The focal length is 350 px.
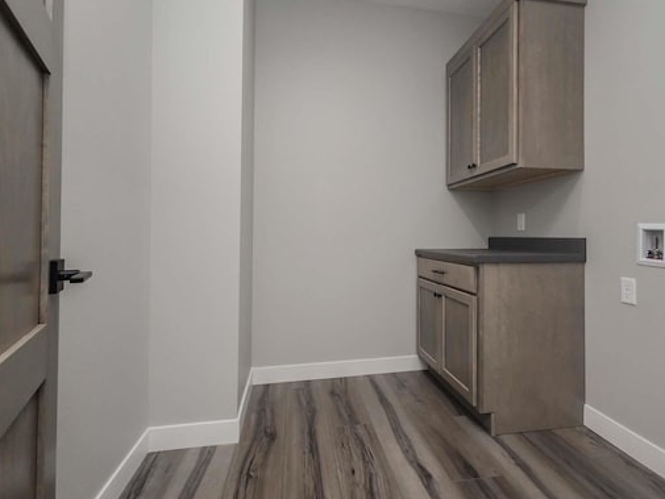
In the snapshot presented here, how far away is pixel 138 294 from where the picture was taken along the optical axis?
60.0 inches

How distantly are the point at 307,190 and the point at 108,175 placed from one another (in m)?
1.32

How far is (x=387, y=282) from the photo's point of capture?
2.51m

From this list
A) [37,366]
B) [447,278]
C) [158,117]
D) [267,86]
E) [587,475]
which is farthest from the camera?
[267,86]

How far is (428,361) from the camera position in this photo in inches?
88.3

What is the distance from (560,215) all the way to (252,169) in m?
1.84

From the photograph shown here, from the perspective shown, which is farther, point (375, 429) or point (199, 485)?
point (375, 429)

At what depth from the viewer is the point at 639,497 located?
120 centimetres

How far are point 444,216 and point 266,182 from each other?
1.30m

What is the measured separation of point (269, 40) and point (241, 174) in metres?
1.23

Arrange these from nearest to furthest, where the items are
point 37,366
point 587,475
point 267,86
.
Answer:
1. point 37,366
2. point 587,475
3. point 267,86

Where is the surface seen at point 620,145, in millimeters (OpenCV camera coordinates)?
(1308, -470, 1522)

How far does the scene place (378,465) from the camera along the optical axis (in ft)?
4.75

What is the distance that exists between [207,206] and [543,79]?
5.74ft

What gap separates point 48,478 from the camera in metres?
0.71

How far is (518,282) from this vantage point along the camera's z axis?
66.1 inches

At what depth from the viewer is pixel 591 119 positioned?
168 cm

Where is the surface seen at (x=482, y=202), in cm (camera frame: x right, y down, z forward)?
(114, -36, 259)

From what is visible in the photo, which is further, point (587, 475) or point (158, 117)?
point (158, 117)

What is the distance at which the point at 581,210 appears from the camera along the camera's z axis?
1741mm

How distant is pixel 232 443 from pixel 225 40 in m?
1.87

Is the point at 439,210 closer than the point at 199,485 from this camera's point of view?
No

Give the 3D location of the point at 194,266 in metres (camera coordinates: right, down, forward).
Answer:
(-0.63, 0.08, 1.66)
